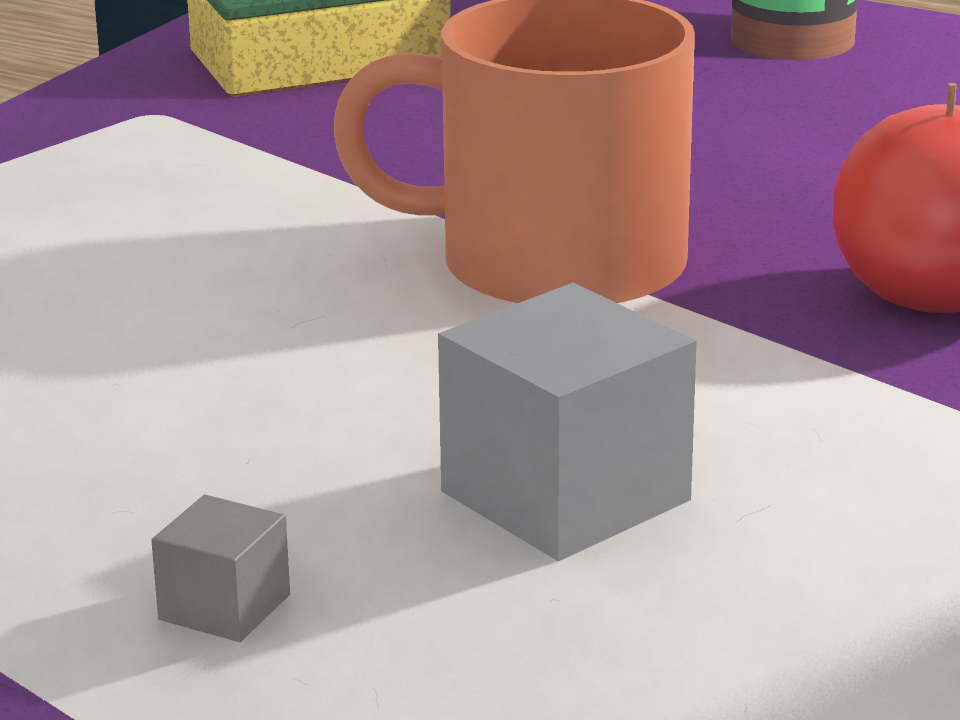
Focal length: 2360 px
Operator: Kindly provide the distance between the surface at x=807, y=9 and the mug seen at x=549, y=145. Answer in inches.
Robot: Looks like 10 inches.
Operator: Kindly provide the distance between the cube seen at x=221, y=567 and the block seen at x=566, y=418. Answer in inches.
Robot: Looks like 4 inches.
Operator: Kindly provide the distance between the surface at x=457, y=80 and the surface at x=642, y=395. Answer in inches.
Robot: Looks like 7 inches.
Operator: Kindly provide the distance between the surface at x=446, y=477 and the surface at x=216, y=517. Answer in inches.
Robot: Looks like 3 inches.
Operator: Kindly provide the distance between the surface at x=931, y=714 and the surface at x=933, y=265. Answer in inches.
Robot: Looks like 8 inches.
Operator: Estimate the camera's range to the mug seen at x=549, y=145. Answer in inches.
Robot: Depth: 29 inches.
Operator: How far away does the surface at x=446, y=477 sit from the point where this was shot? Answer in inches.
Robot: The camera is 26 inches from the surface at x=446, y=477.
